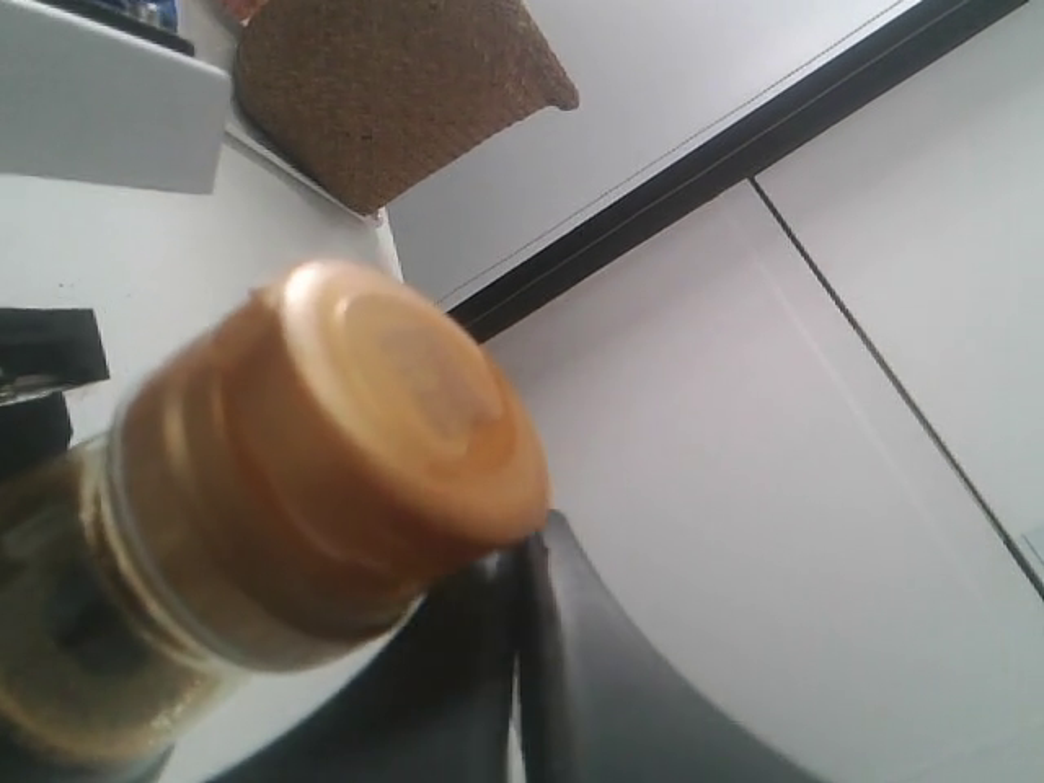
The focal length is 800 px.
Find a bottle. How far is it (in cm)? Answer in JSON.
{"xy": [331, 452], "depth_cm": 7.5}
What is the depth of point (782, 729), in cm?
89.2
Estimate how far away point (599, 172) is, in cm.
120.9
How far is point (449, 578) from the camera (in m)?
0.091
